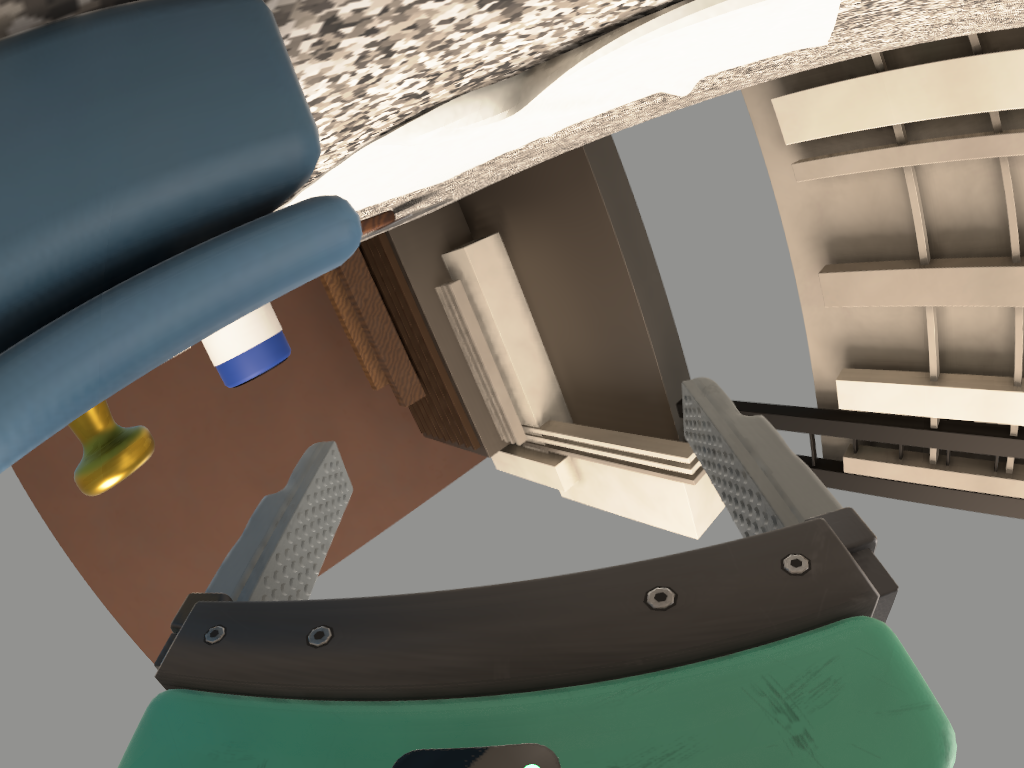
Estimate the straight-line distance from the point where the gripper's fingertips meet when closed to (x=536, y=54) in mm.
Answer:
156

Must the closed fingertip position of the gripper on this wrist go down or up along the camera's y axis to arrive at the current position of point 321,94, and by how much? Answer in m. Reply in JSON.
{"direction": "up", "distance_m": 0.107}

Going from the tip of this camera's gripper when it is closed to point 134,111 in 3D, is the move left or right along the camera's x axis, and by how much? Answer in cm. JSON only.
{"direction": "left", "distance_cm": 4.7}

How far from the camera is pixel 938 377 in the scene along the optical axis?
87.6 cm

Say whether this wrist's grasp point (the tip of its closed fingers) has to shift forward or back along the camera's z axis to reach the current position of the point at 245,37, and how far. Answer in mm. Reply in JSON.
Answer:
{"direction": "back", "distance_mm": 105}

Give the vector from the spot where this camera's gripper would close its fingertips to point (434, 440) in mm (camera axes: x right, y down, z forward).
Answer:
(-404, 278, 2555)

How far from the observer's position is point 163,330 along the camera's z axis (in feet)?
0.18

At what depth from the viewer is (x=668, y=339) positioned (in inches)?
63.32

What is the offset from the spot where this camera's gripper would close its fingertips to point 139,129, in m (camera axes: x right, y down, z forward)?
(-0.047, -0.050, -0.114)

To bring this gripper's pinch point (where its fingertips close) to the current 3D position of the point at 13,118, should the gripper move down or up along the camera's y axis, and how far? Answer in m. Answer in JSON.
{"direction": "up", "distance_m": 0.049}

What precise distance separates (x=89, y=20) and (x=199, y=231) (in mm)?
37

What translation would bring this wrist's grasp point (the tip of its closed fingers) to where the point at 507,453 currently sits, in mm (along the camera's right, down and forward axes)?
(-18, 272, 2017)

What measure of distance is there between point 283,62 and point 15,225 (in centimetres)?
4.6

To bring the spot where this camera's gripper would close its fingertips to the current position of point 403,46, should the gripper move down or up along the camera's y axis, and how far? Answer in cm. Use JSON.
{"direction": "up", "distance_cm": 11.4}

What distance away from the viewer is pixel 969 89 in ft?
1.79

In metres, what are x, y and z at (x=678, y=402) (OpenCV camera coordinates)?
(0.503, 0.056, 1.536)

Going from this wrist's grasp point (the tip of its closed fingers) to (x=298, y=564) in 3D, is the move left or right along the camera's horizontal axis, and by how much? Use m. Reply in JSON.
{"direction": "left", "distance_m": 0.054}

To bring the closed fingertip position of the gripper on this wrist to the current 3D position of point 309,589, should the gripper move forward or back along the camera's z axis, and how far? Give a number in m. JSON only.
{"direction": "back", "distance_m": 0.040}

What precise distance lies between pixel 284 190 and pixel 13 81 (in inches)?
1.78

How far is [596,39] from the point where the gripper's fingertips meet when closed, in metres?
0.16
